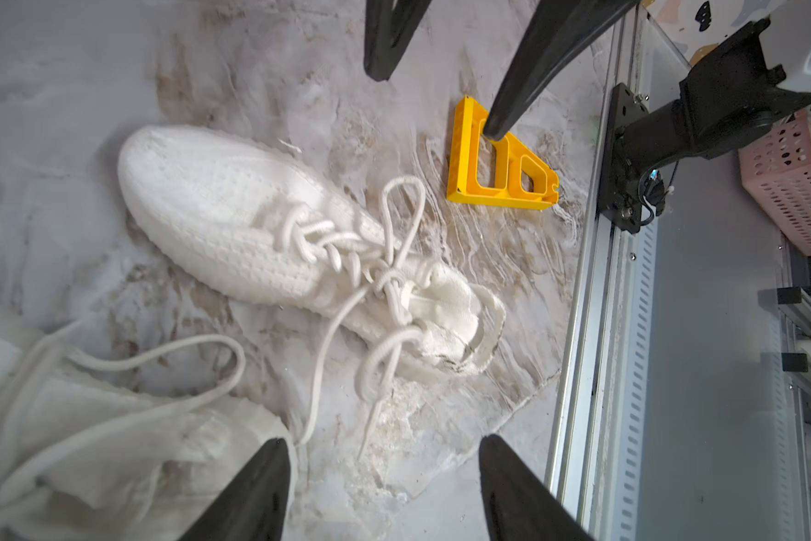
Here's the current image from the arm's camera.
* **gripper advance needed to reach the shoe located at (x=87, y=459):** 0.5in
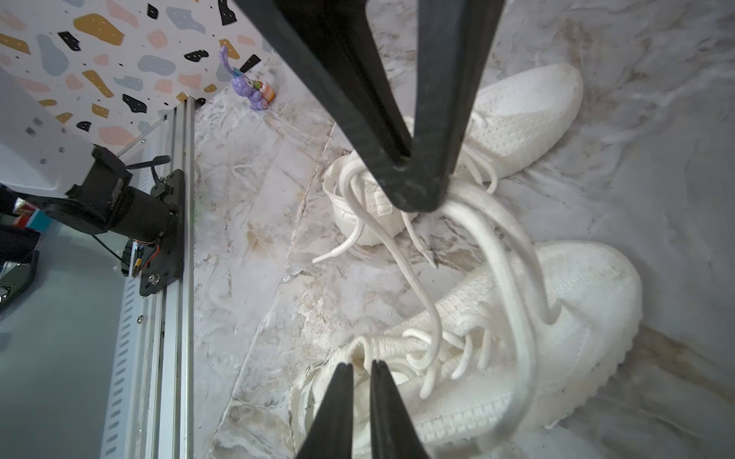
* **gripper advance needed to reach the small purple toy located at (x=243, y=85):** 15.1in
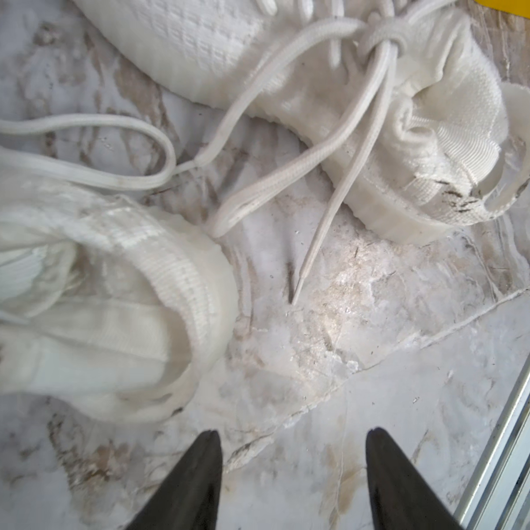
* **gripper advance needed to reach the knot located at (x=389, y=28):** 2.3in
